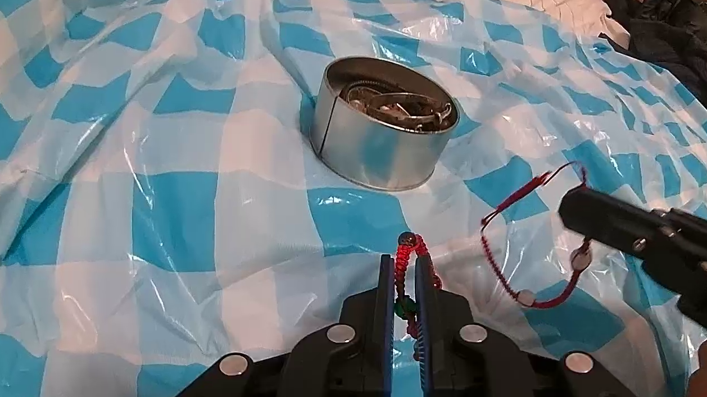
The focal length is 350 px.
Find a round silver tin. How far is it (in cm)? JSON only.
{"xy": [381, 136], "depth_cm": 20.6}
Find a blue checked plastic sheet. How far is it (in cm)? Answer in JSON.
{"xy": [177, 216], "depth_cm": 15.8}
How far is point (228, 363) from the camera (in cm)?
6.4
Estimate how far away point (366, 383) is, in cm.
6.8
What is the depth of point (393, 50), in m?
0.37
